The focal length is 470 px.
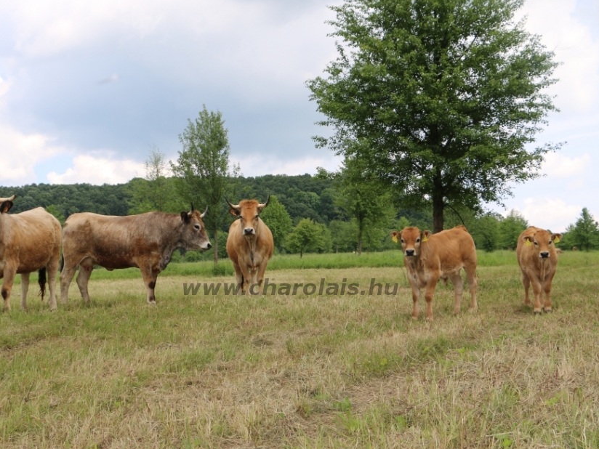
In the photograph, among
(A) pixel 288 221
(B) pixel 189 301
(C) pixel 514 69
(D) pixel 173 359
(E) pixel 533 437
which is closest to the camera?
(E) pixel 533 437

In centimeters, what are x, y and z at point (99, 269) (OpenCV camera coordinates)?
(-1140, 260, 2650)

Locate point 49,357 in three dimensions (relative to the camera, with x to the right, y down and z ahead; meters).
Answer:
(-3.24, 1.73, 6.02)

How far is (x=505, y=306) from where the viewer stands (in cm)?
996

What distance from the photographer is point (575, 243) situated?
200 feet

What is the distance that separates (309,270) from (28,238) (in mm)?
16170

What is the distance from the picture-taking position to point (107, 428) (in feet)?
12.9

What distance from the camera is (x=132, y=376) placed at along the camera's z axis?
5.31 meters

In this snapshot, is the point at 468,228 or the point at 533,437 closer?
the point at 533,437

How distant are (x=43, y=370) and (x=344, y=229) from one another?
2421 inches

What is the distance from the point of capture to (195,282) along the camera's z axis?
1786 cm

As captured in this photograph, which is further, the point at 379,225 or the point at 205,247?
the point at 379,225

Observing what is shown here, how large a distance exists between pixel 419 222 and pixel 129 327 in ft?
209

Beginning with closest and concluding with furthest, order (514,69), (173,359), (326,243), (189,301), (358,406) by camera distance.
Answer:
(358,406) < (173,359) < (189,301) < (514,69) < (326,243)

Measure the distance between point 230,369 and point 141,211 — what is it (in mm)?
34413

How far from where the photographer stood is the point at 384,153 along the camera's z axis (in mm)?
15605

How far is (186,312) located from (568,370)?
22.2 ft

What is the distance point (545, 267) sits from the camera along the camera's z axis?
9169mm

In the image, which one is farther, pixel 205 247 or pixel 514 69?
pixel 514 69

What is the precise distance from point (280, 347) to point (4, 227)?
21.3ft

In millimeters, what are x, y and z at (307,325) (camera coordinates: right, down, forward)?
(139, 1716, 8001)

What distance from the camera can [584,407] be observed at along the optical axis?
3.71m

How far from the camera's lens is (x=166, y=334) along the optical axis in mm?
7307
